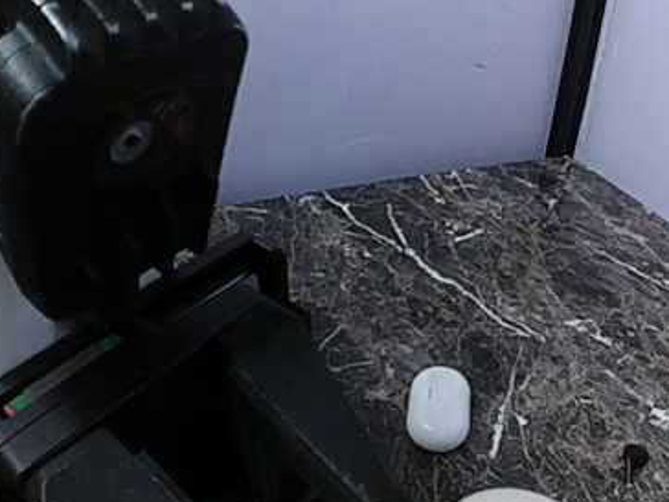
**i need the depth for pixel (368, 322)
Use cm. Just the number.**
48.6

**what depth is pixel (408, 162) at
Use cm. Just the number.**
76.9

**Depth to pixel (22, 251), please. Use cm. Just the number.**
8.2

